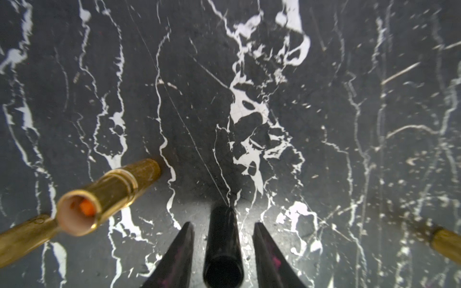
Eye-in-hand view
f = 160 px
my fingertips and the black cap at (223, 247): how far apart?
15mm
